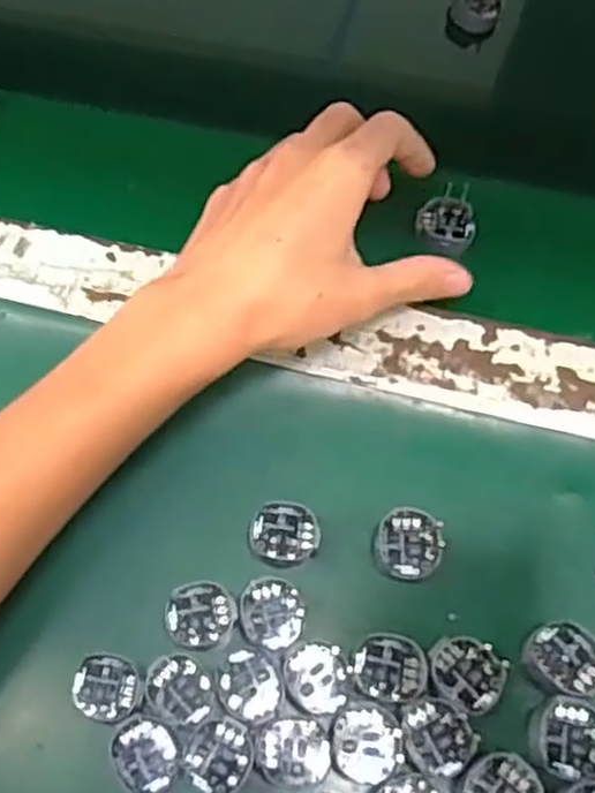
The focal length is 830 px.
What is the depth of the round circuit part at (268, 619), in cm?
33.1
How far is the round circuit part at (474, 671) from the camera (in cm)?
31.7
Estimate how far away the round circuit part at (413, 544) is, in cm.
34.2
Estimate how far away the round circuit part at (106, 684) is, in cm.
32.2
